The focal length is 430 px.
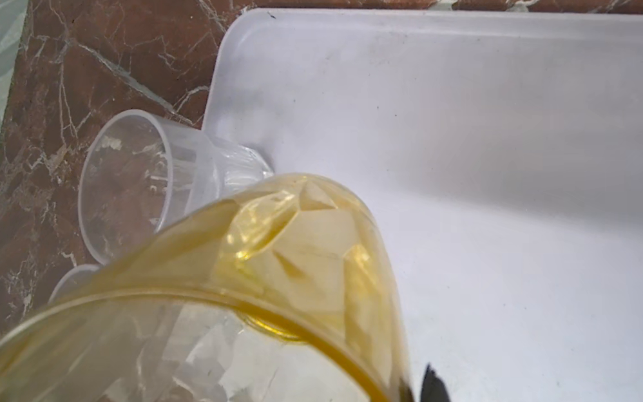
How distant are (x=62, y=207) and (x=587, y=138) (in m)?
0.49

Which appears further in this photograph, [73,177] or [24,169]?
[24,169]

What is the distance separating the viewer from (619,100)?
194mm

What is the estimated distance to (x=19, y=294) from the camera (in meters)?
0.53

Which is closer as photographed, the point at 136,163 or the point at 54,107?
the point at 136,163

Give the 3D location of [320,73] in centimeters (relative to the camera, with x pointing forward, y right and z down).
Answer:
(30.8, 0.1, -8.5)

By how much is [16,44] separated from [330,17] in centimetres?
54.9

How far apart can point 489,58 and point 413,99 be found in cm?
5.2

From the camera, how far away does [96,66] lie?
483 millimetres

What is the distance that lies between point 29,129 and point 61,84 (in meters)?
0.07

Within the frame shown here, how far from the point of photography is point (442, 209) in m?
0.25

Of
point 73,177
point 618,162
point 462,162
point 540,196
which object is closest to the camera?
point 618,162

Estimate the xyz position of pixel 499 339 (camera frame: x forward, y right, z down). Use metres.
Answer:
(0.228, 0.096, 0.069)

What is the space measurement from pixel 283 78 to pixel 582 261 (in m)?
0.23

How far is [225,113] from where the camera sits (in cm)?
36.1

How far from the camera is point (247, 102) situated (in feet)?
1.14

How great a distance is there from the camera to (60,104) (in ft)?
1.70

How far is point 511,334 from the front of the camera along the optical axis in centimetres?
22.4

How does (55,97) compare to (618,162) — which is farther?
(55,97)

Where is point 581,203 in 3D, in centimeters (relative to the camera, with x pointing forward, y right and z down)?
(20.4, 13.3, 0.2)

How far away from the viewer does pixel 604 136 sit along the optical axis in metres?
0.20

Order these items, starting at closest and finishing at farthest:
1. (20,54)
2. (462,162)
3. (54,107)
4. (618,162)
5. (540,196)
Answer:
(618,162) → (540,196) → (462,162) → (54,107) → (20,54)

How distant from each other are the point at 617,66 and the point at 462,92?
0.275ft
